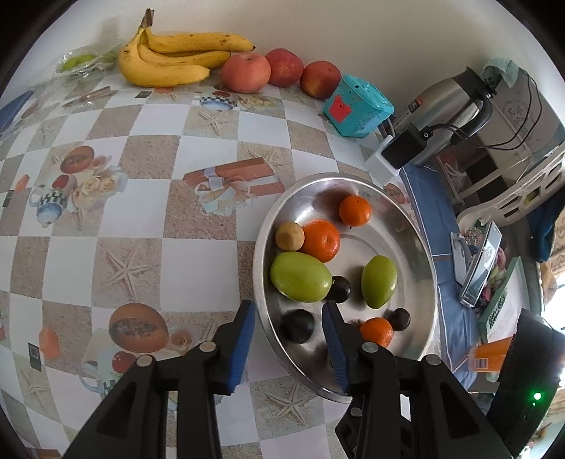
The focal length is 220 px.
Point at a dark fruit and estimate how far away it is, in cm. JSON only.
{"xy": [297, 326], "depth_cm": 16.6}
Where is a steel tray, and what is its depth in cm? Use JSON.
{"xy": [417, 247], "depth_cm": 24.7}
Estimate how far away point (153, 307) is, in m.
0.142
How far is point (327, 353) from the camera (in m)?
0.182
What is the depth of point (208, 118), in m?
0.217
